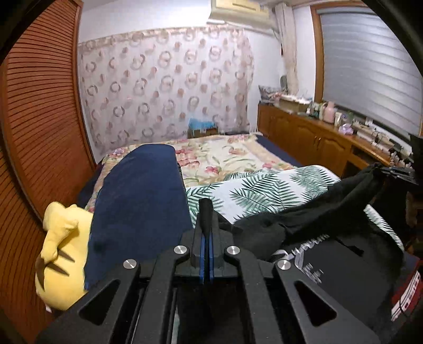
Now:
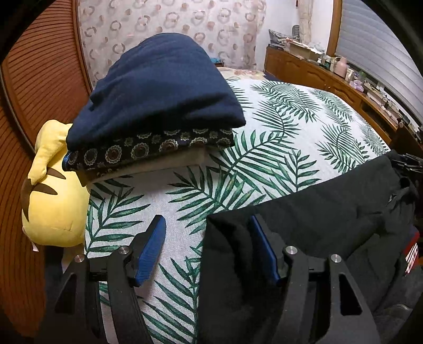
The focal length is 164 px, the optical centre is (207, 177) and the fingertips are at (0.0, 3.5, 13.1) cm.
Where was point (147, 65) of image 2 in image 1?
[132, 216]
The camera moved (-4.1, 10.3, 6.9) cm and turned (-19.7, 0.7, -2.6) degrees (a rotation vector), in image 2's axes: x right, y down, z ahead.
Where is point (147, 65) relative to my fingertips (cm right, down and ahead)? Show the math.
In image 1: (132, 216)
Lens distortion: too large to triangulate
Depth ≈ 14.2 cm
Right of the camera ≈ -6.7 cm
Down from the camera ≈ -12.5 cm
Offset = (right, down, depth) − fingertips = (-6.7, -12.5, 14.2) − (0.0, 3.5, 13.1) = (-6.7, -16.0, 1.1) cm
Between the fingers? no
